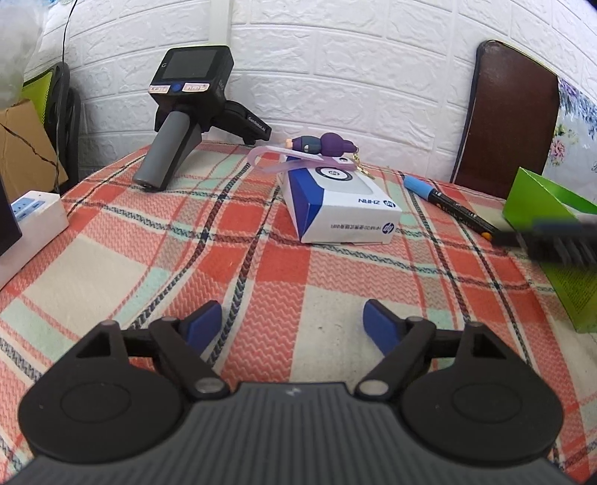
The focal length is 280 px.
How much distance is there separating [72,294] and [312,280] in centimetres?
16.0

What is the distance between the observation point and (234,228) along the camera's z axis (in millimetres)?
210

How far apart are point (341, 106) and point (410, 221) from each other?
0.697 feet

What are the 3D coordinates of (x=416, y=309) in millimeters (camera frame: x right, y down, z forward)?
(78, 43, 158)

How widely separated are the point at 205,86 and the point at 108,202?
152mm

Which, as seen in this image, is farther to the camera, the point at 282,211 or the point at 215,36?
the point at 215,36

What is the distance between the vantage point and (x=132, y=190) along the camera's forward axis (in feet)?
0.808

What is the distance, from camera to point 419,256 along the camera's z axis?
0.668 feet

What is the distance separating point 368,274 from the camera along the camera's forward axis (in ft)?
0.589

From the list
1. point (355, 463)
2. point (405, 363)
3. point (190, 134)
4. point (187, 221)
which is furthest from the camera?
point (190, 134)

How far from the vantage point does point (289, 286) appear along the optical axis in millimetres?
164

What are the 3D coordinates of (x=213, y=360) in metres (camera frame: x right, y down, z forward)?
(-0.036, 0.057, 0.120)

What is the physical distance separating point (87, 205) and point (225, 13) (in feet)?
1.039

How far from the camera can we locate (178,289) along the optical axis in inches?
6.27

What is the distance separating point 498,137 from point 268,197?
366mm

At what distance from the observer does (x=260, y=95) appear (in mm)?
369

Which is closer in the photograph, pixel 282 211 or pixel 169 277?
pixel 169 277

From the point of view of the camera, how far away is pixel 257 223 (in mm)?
214

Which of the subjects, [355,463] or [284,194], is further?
[284,194]

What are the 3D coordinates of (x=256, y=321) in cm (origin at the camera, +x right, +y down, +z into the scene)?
(-1.8, 4.2, 14.2)

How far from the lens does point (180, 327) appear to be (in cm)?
9.5

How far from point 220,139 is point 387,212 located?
0.298 metres

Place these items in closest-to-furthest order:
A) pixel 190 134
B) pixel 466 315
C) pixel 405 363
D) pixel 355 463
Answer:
pixel 355 463, pixel 405 363, pixel 466 315, pixel 190 134
